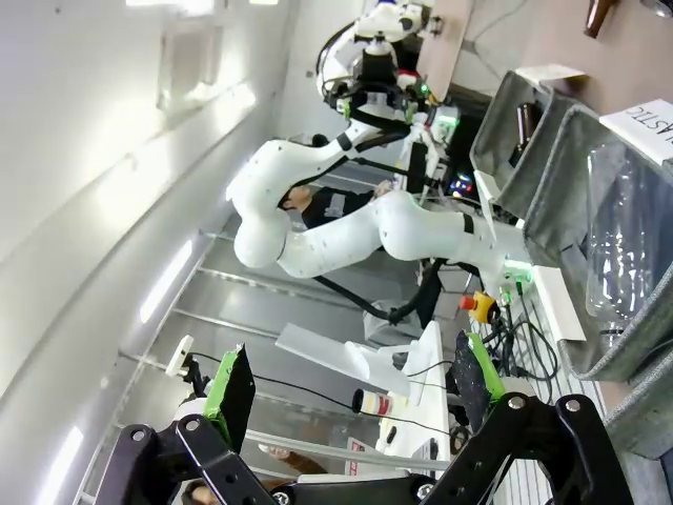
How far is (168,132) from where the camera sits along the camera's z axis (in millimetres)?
2570

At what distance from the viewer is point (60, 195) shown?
164.5 cm

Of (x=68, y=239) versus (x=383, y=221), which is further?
(x=68, y=239)

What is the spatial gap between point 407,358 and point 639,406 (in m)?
1.048

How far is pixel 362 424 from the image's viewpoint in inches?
108.39

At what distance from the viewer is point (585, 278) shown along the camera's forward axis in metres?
0.435

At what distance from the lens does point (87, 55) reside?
1503mm

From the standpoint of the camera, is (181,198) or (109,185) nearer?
(109,185)

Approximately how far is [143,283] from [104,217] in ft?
2.603

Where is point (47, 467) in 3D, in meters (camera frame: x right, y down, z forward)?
(-1.873, 1.326, 1.628)

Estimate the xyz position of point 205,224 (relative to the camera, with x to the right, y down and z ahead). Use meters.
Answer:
(-1.394, -0.354, 3.723)

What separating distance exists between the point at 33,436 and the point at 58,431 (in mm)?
244

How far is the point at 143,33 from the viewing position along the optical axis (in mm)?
1893

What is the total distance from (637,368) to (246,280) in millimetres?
3377

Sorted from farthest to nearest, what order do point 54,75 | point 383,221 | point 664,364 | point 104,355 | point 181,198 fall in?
point 181,198 > point 104,355 > point 54,75 > point 383,221 > point 664,364

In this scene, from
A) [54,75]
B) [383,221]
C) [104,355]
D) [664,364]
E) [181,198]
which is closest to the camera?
[664,364]

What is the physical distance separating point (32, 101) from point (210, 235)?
8.261 ft

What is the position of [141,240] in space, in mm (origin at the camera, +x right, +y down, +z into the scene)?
(-1513, -142, 2608)

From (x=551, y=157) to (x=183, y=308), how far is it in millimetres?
3134

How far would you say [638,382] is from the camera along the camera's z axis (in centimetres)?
28.7

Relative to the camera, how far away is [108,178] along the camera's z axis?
205.2 cm

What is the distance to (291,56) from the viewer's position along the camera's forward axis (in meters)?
4.361

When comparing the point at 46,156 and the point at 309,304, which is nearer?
the point at 46,156
